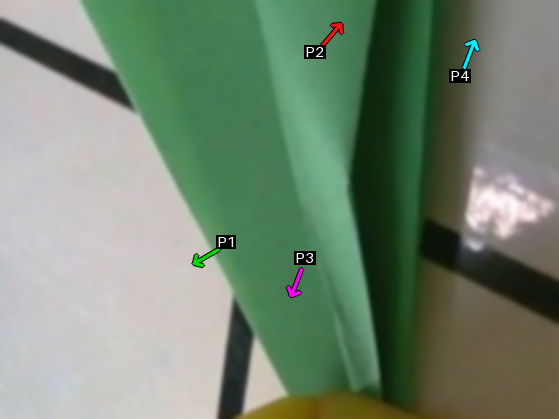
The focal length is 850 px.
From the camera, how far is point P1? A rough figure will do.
Roughly 0.11 m from the viewpoint.
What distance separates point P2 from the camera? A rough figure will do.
Estimated at 0.08 m.
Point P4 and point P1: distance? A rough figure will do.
Around 0.05 m.
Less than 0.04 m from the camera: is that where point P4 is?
Nope.
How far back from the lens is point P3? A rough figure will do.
Roughly 0.10 m from the viewpoint.
